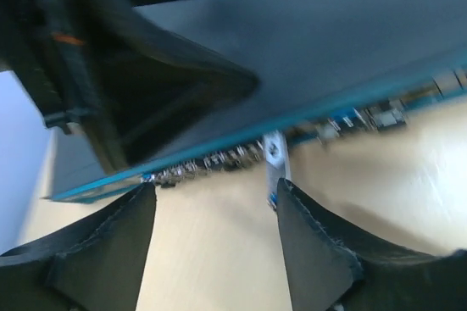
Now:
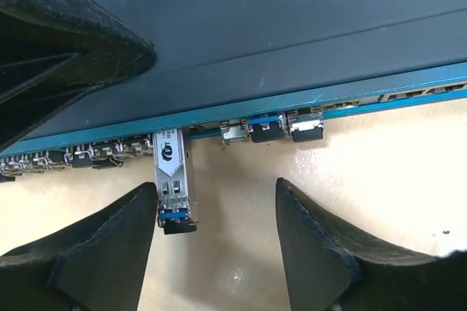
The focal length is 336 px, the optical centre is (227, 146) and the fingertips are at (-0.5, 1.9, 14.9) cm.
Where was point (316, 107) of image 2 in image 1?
[391, 98]
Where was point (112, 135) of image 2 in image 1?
[233, 140]
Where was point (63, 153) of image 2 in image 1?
[204, 160]
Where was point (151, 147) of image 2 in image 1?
[262, 147]
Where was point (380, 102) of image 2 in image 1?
[464, 90]
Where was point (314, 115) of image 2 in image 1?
[396, 111]
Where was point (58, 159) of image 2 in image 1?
[201, 166]
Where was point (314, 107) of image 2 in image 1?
[390, 98]
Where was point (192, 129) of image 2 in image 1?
[294, 132]
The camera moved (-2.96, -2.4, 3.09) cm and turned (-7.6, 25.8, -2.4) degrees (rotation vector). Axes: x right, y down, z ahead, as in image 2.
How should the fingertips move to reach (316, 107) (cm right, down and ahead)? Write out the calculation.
Same point in image 1: (391, 98)
Lens distortion: small
With the camera's turn undone = (391, 98) rotated by (7.6, -25.8, 2.4) degrees = (233, 62)
Shift in x = 233 - 316 = -83 px
Pixels from centre = 233 - 227 = 6 px
Depth = (focal length × move right - pixels from centre × move ahead) / shift = (336 × (-2.96) - 6 × 3.09) / (-83) = (-994.56 - 18.54) / (-83) = -1013.1 / (-83) = 12.2 cm
Right of the camera = (x - centre x) × depth / focal length = (316 - 227) × 12.2 / 336 = 3.2 cm
Down from the camera = (y - centre y) × depth / focal length = (107 - 146) × 12.2 / 336 = -1.4 cm
Offset = (right, down, depth) - fingertips = (3.2, -1.4, 12.2) - (-0.5, 1.9, 14.9) = (3.7, -3.3, -2.7) cm
Between the fingers? no
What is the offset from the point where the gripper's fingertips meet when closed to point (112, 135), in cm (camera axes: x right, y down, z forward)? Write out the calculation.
Same point in image 1: (233, 140)
Lens distortion: small
With the camera's turn undone = (233, 140) rotated by (7.6, -25.8, 2.4) degrees = (72, 88)
Shift in y = 88 - 135 = -47 px
Pixels from centre = 88 - 146 = -58 px
Depth = (focal length × move down - pixels from centre × move ahead) / shift = (336 × (-2.4) - (-58) × 3.09) / (-47) = (-806.4 - (-179.22)) / (-47) = -627.18 / (-47) = 13.3 cm
Right of the camera = (x - centre x) × depth / focal length = (112 - 227) × 13.3 / 336 = -4.6 cm
Down from the camera = (y - centre y) × depth / focal length = (135 - 146) × 13.3 / 336 = -0.4 cm
Offset = (right, down, depth) - fingertips = (-4.6, -0.4, 13.3) - (-0.5, 1.9, 14.9) = (-4.1, -2.3, -1.6) cm
Between the fingers? no
